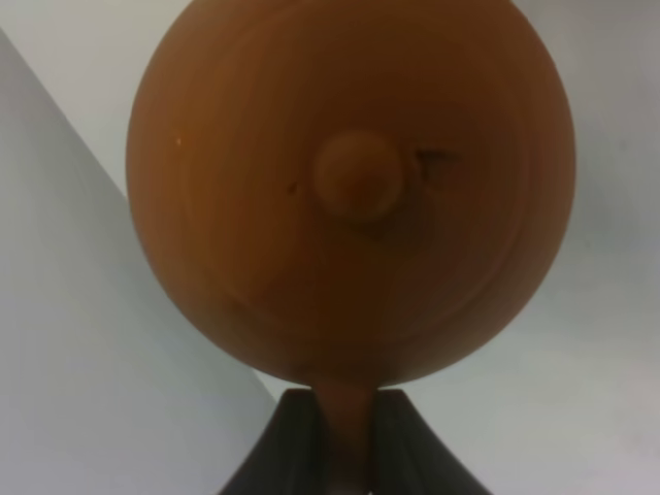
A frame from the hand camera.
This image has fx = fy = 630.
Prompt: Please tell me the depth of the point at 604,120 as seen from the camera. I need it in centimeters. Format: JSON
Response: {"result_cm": 16.9}

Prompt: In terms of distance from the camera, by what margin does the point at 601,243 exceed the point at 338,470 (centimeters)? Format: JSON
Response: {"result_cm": 8.9}

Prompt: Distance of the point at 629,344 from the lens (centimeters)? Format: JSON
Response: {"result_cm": 20.9}

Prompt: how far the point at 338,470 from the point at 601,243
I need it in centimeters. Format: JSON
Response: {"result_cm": 12.6}

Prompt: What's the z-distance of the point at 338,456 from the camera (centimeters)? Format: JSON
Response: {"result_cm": 10.3}

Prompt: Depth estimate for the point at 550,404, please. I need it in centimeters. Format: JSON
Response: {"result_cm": 24.5}

